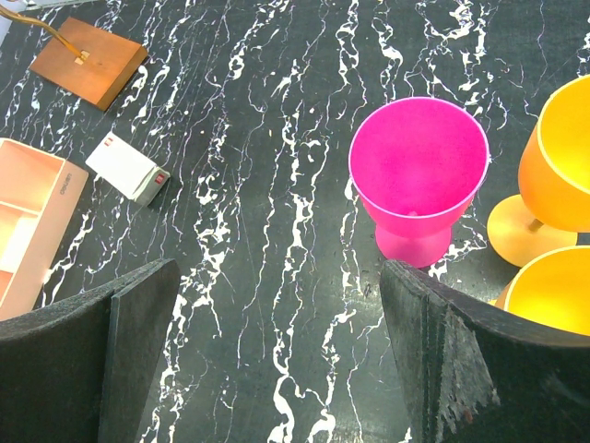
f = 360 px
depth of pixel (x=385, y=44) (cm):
45.5
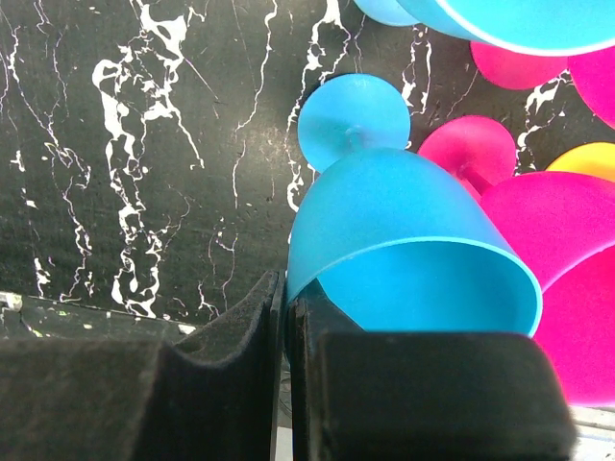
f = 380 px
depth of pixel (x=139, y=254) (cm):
31.0
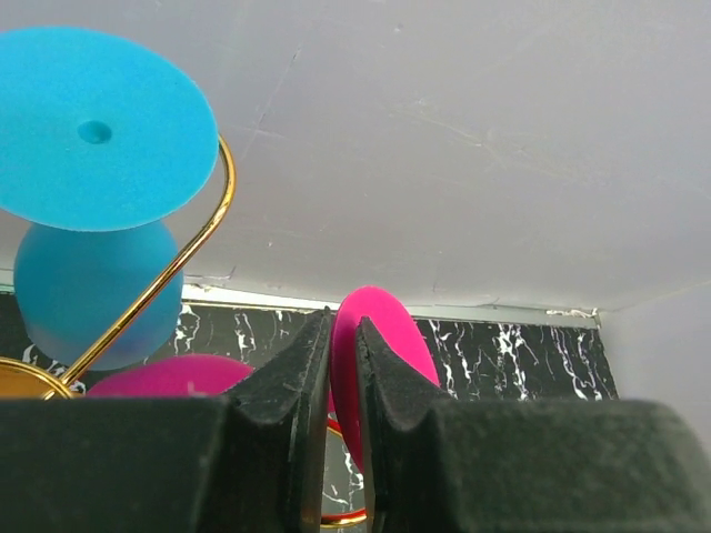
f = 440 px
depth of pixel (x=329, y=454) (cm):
47.4
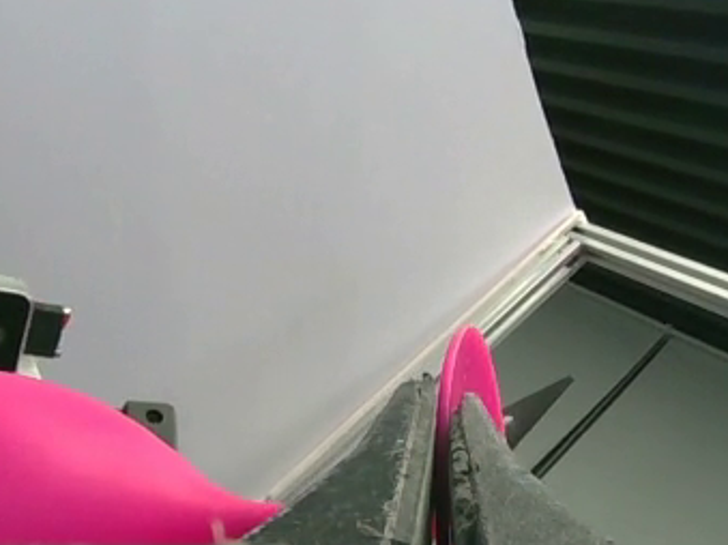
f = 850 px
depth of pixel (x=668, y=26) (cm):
252.0
